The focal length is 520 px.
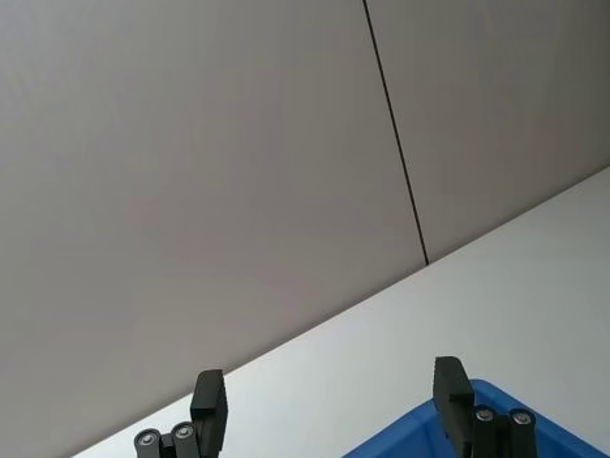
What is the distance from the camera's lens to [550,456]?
28.8 centimetres

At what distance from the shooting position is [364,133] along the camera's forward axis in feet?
1.91

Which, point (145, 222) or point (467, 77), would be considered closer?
point (145, 222)

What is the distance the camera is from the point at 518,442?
0.475 ft

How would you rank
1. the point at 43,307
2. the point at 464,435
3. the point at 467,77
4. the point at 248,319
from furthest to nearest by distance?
1. the point at 467,77
2. the point at 248,319
3. the point at 43,307
4. the point at 464,435

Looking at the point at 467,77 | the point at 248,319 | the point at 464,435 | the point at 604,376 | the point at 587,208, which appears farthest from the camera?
the point at 587,208

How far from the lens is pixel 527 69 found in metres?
0.67

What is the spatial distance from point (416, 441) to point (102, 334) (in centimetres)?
31.4

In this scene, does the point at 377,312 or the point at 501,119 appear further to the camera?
the point at 501,119

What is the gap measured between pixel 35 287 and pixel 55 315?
3.1 centimetres

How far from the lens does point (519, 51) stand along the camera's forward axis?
2.164ft

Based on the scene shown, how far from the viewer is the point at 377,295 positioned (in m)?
0.61

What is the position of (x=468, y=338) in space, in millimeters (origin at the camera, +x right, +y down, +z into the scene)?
(157, 105, 498)

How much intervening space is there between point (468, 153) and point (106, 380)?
19.50 inches

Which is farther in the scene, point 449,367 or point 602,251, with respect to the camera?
point 602,251

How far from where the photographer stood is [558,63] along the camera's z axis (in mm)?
695

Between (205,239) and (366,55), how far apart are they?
269mm

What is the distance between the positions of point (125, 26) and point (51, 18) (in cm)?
6.0

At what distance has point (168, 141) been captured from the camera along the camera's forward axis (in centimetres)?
48.5

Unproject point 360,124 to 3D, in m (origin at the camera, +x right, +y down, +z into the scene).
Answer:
(0.062, -0.118, 0.578)

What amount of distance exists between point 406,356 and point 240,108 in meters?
0.29

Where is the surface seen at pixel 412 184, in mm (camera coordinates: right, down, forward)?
(131, -54, 627)

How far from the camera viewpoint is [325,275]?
1.950ft
